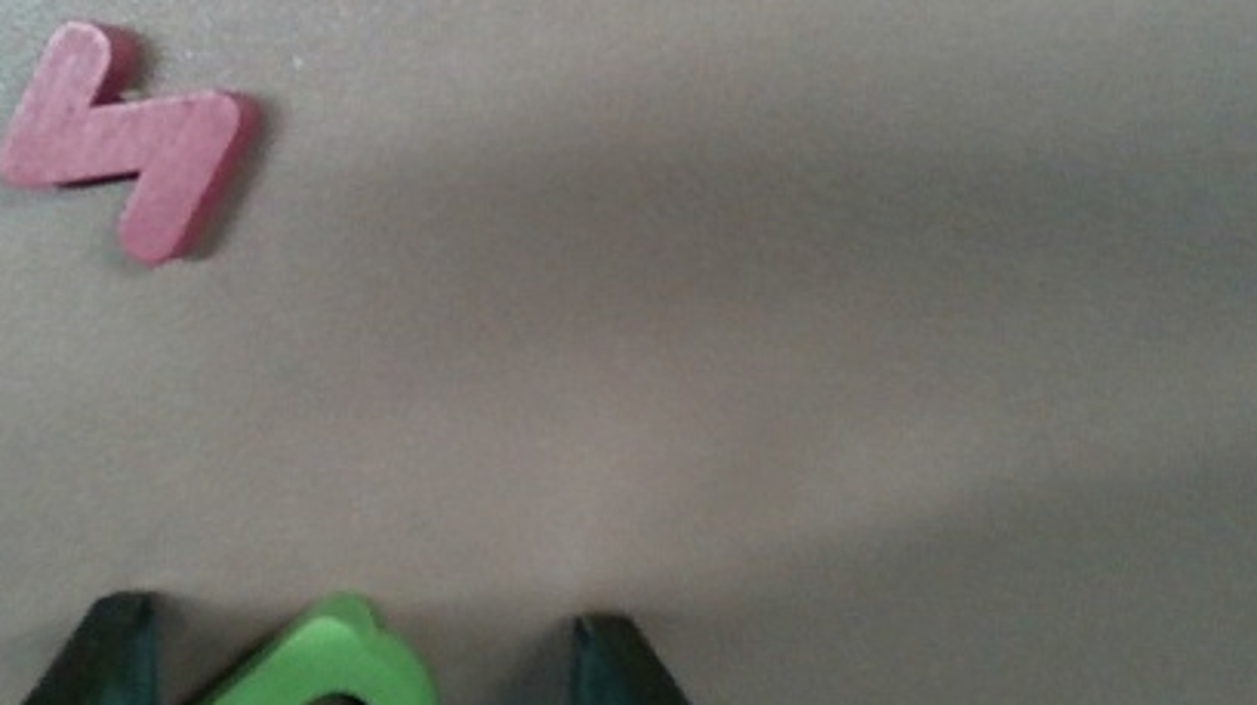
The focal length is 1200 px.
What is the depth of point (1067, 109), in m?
0.138
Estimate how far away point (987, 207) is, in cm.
14.0
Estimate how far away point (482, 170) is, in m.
0.143
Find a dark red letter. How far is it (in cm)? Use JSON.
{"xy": [134, 140], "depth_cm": 13.8}
